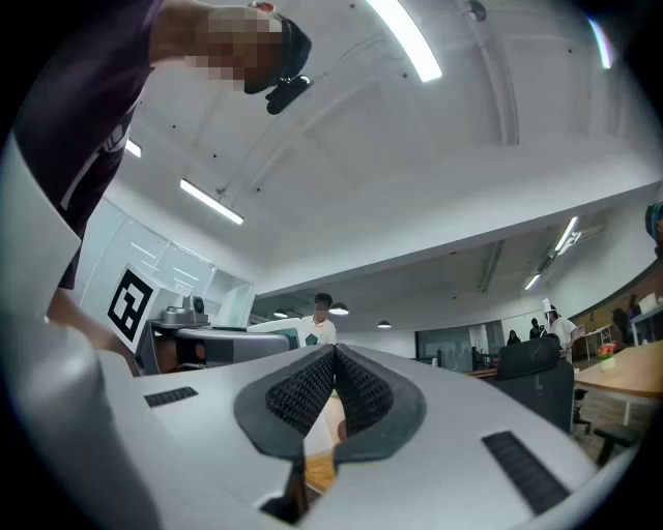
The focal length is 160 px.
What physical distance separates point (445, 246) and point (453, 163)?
160.9 centimetres

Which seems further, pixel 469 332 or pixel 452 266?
pixel 469 332

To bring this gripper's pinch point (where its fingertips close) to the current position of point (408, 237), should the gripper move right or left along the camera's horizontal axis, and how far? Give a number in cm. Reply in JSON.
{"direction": "right", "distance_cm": 98.6}

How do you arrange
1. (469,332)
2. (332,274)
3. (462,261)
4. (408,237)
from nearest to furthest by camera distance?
(408,237), (332,274), (462,261), (469,332)

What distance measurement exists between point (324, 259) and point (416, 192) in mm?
1886

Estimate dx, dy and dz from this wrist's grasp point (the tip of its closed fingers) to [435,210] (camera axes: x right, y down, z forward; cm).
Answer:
(137.7, -77.5, 169.7)

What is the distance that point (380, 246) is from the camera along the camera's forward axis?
2.100 metres

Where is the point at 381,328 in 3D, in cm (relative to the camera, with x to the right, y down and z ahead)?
(207.1, 270.0, 617.5)

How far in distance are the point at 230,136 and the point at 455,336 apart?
28.853 feet

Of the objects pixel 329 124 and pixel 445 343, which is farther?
pixel 445 343

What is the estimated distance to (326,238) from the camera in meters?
2.999

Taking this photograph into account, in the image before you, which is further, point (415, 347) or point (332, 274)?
point (415, 347)

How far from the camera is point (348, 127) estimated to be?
6.733ft

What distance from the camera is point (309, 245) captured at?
129.95 inches

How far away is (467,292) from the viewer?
15.020ft

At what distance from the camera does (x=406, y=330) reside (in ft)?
18.815

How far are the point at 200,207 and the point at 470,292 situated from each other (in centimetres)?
873.7

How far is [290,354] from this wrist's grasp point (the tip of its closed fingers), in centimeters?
3.0

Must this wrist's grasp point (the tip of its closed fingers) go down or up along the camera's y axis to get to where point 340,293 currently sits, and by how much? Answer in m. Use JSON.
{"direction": "down", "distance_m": 0.998}

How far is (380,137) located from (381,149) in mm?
222

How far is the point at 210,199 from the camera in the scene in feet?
7.511

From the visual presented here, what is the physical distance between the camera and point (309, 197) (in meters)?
3.333

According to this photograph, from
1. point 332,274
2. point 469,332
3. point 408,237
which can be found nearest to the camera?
point 408,237

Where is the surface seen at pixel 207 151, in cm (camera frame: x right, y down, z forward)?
(-267.3, -242.7, 236.9)

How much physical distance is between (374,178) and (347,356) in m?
3.325

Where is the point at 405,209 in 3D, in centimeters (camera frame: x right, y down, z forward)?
(108.2, -82.1, 213.0)

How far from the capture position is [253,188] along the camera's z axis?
10.458ft
